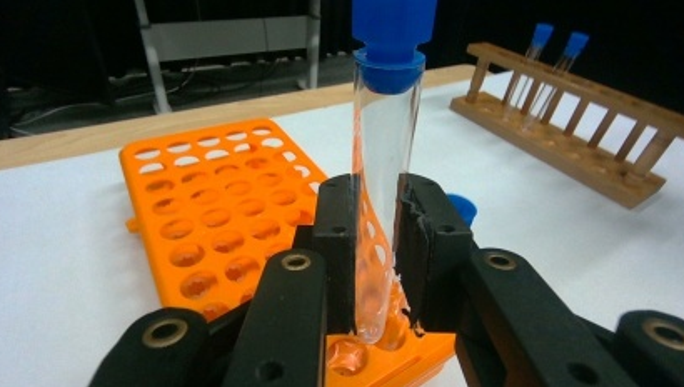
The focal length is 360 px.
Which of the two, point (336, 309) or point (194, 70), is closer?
point (336, 309)

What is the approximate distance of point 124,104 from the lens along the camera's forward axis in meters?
1.719

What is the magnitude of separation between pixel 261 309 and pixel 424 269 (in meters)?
0.036

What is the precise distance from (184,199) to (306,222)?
0.079 metres

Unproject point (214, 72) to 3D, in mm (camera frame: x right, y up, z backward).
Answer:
(-729, 691, -2057)

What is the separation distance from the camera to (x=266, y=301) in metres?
0.062

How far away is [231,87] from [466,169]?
1.795m

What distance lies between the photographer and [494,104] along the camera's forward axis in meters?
0.482

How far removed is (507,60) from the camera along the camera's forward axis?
0.410m

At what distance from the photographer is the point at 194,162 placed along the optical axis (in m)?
0.277

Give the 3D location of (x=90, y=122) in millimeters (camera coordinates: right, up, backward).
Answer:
(-1097, 310, -1564)

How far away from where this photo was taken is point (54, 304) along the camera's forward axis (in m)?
0.215

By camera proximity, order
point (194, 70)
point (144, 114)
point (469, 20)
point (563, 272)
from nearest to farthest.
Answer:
1. point (563, 272)
2. point (469, 20)
3. point (144, 114)
4. point (194, 70)

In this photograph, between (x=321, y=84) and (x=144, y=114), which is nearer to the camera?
(x=144, y=114)

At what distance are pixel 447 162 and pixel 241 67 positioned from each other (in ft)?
6.692

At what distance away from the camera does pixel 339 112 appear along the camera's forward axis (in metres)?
0.453

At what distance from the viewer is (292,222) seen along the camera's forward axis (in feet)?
0.738

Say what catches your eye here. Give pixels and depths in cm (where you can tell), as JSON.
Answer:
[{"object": "wooden rack", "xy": [573, 135], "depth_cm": 43.1}, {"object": "blue cap", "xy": [392, 32]}, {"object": "orange rack", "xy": [222, 227], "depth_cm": 21.2}]
